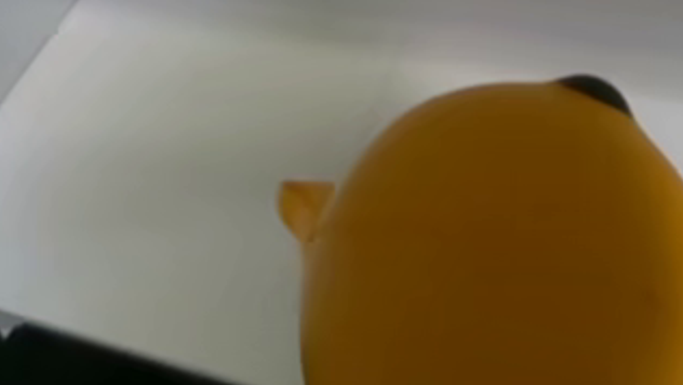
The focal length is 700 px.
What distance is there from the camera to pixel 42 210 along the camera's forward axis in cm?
28.2

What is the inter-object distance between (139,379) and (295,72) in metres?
0.128

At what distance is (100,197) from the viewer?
278 millimetres

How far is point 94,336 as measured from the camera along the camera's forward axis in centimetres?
25.0

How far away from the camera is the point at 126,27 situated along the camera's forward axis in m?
0.323

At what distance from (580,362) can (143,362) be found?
0.722 ft

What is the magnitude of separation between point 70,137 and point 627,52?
22.0cm

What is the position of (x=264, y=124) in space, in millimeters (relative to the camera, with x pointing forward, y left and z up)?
(275, 28, 26)

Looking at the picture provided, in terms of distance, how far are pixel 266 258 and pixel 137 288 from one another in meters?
0.046

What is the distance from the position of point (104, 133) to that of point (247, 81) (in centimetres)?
5.9

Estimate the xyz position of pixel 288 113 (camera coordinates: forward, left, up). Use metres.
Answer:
(0.275, 0.019, 0.031)

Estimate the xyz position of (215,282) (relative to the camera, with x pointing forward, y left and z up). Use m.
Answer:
(0.247, 0.041, -0.030)

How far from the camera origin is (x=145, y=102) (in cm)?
29.7

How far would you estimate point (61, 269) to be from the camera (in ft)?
0.874

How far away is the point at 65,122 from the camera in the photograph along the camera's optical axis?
0.302 metres

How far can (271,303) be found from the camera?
237 mm

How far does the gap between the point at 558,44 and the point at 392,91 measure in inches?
2.63

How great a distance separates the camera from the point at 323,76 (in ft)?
0.919
